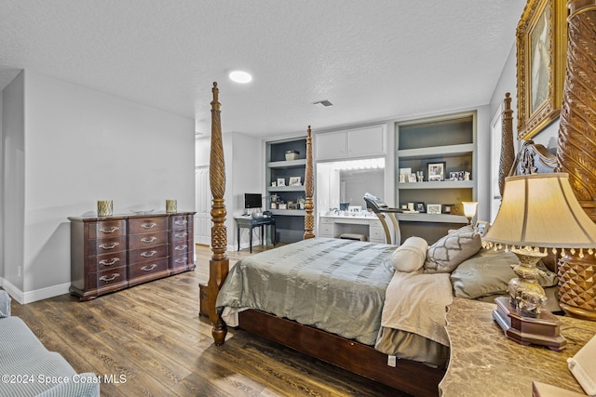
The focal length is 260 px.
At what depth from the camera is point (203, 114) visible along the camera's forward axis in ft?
14.8

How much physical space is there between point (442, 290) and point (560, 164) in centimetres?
83

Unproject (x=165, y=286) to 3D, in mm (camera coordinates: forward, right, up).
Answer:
(3494, -1791, -1194)

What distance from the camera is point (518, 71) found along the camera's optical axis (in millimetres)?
2055

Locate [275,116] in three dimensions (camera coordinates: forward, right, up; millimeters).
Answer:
(4637, -409, 1468)

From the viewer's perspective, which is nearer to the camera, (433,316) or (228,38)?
(433,316)

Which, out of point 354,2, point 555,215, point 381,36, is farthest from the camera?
point 381,36

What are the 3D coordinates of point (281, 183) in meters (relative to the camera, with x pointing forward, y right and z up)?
(6.35, -0.40, 0.37)

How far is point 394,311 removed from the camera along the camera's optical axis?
4.87 feet

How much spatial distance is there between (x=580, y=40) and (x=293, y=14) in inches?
68.7

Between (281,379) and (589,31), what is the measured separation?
2312 millimetres

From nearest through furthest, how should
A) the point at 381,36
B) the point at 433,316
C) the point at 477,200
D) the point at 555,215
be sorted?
1. the point at 555,215
2. the point at 433,316
3. the point at 381,36
4. the point at 477,200

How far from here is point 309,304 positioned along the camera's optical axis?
1812 mm

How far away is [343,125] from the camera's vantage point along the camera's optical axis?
205 inches

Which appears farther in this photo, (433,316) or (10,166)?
(10,166)

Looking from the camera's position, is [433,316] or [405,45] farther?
[405,45]

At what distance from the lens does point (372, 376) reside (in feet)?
5.29

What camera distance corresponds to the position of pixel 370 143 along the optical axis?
4891 mm

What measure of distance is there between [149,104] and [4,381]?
3.90m

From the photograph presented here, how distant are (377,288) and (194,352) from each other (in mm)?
1530

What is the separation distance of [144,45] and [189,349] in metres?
2.73

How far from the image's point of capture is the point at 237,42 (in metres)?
2.38

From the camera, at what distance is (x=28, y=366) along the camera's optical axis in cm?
106
